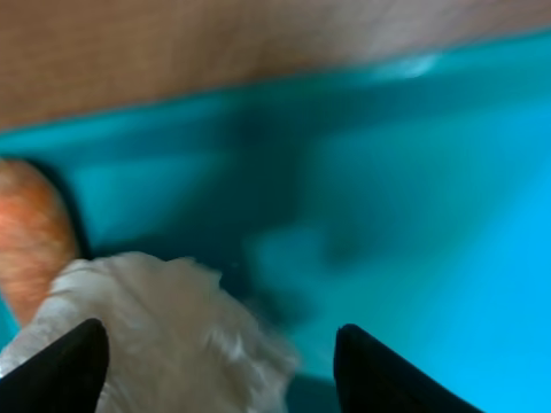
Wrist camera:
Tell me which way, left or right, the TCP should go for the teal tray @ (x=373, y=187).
The answer is right.
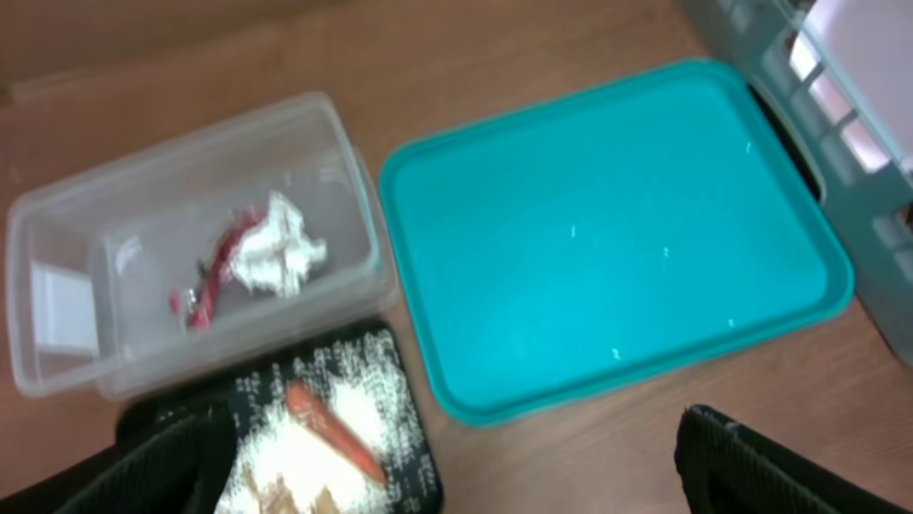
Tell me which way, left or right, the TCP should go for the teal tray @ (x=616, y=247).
The answer is right.
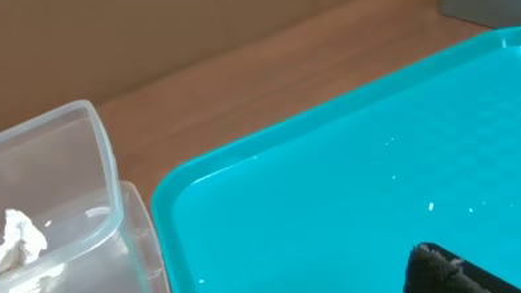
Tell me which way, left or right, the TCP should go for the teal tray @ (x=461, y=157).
The answer is right.
